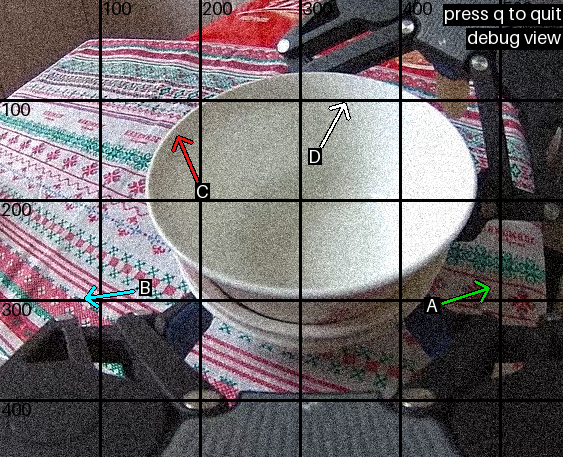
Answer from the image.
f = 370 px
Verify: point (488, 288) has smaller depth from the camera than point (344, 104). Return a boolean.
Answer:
false
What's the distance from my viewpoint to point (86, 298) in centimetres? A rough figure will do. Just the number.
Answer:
19
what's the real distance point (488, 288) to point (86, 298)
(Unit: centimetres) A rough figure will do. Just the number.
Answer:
23
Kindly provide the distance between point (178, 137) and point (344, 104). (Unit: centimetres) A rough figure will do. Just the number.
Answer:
7
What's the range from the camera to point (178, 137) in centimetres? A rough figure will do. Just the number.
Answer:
14
